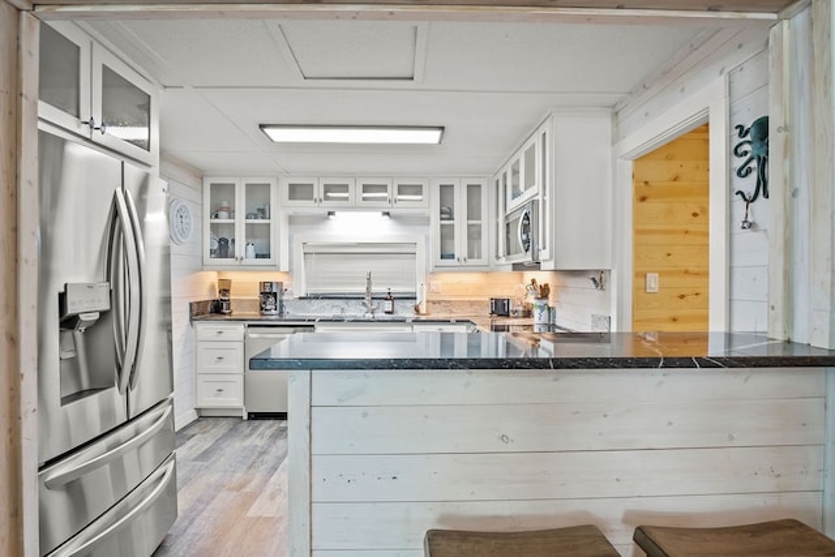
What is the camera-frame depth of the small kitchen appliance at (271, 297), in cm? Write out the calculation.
Opposite edges: (271, 281), (271, 315)
Physical span across the line of sight ≈ 33.4 cm
Span in the image = 315 - 281 = 34 px
Focal length ≈ 460 px
Depth = focal length * physical span / span in the image = 460 * 33.4 / 34 = 451.9 cm
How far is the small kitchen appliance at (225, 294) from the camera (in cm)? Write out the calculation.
Opposite edges: (224, 278), (224, 314)
Physical span across the line of sight ≈ 36.0 cm
Span in the image = 314 - 278 = 36 px
Depth = focal length * physical span / span in the image = 460 * 36.0 / 36 = 460.0 cm
